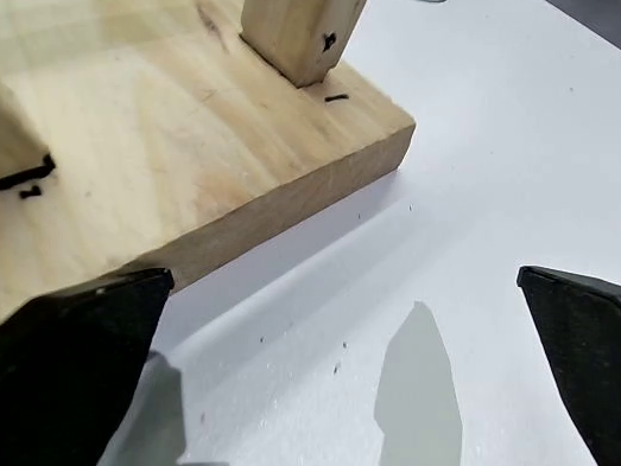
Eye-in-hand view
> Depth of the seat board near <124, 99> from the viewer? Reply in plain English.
Roughly 4.6 inches from the viewpoint.
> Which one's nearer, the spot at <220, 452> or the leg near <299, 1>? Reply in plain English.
The spot at <220, 452>, by the look of it.
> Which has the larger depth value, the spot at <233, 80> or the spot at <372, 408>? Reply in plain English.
The spot at <233, 80> is more distant.
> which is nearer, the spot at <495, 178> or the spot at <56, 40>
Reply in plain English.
That's the spot at <56, 40>.
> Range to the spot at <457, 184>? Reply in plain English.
I'd estimate 6.4 inches.
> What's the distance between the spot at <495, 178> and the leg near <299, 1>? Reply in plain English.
Straight line: 4.4 inches.
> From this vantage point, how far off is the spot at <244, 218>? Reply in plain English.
I'd estimate 4.3 inches.
